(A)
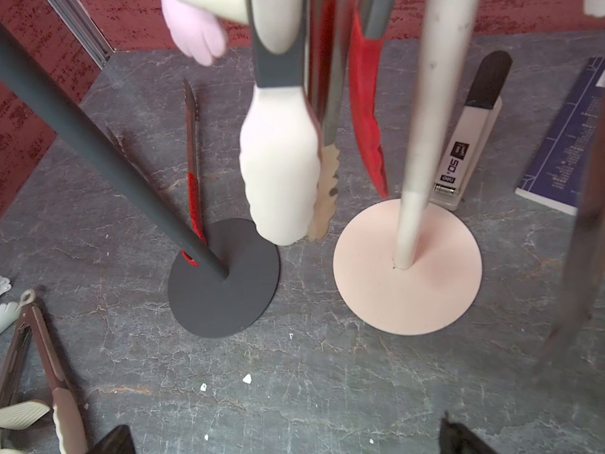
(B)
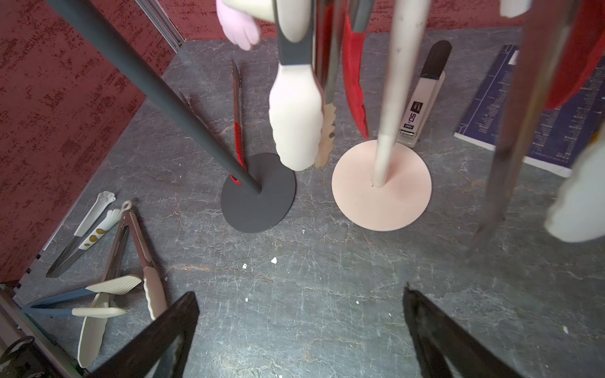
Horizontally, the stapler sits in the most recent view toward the right.
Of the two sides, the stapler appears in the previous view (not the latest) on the right.
